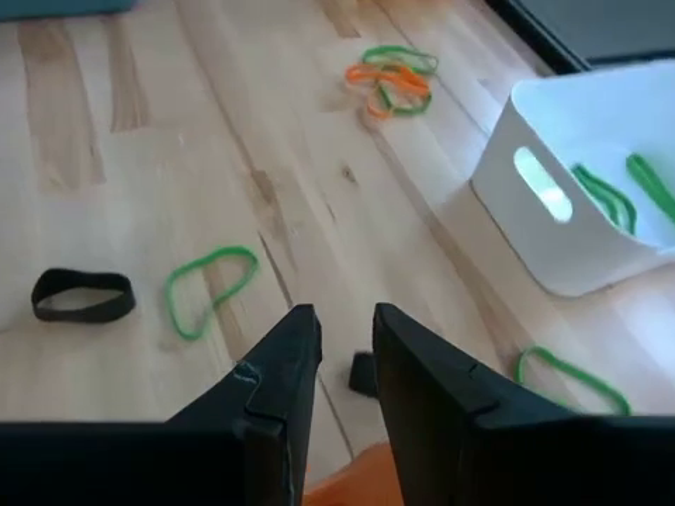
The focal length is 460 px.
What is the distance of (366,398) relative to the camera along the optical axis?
0.866 ft

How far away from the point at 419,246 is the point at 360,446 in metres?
0.143

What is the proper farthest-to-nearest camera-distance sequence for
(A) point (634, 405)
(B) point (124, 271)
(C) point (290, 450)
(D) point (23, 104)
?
(D) point (23, 104)
(A) point (634, 405)
(B) point (124, 271)
(C) point (290, 450)

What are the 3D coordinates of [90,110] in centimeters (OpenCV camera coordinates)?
(-19.0, -11.0, 34.0)

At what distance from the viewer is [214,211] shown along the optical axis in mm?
312

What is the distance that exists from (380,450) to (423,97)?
1.071 ft

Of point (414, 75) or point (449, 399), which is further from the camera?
point (414, 75)

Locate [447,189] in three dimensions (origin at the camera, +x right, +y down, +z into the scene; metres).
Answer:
(0.086, -0.050, 0.366)

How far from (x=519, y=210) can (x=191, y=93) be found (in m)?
0.270

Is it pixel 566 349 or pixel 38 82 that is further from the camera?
pixel 38 82

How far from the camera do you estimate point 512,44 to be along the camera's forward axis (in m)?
0.502

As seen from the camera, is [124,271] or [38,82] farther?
[38,82]

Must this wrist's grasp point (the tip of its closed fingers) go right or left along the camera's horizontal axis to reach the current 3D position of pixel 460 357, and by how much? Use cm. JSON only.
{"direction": "right", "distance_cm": 1.7}

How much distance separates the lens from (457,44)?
48.1 cm

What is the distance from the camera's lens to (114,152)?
0.323 meters

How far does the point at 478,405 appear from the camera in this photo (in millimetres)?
64

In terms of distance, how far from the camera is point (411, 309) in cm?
30.1

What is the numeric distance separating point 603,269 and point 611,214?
10.6 centimetres

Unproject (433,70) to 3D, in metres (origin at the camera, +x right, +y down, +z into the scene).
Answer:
(0.092, -0.176, 0.447)

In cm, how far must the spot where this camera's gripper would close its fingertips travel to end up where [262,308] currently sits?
17.9

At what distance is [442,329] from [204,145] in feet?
0.712

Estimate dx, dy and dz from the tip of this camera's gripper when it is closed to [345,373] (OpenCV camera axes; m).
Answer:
(0.000, 0.052, 0.159)

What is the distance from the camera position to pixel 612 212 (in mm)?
375

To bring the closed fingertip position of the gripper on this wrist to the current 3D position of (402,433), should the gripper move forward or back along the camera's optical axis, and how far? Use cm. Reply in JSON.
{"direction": "back", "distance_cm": 2.4}

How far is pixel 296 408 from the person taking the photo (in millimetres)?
64

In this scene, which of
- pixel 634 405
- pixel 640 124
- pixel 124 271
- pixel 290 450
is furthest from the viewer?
pixel 640 124

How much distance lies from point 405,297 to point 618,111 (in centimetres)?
25.2
